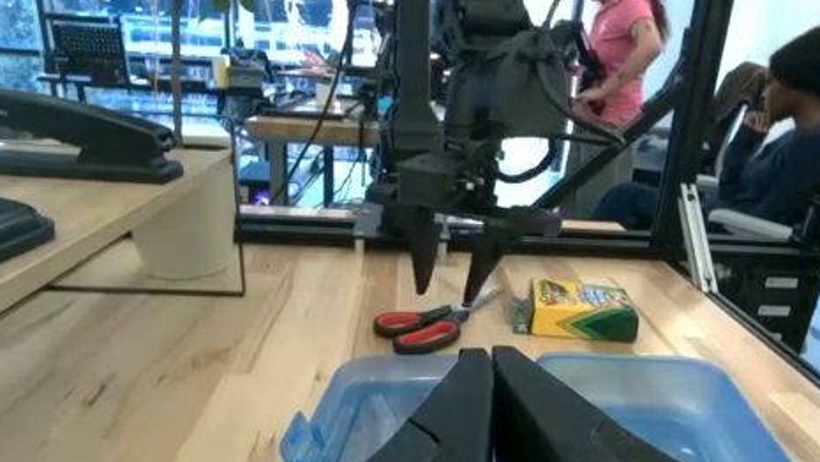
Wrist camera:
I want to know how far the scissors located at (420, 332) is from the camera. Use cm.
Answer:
52.1 cm.
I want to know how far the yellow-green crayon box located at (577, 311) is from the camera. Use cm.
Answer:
54.4 cm.
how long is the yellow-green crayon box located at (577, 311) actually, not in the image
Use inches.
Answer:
4.6 in.
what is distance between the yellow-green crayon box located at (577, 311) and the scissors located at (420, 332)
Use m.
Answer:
0.151 m.
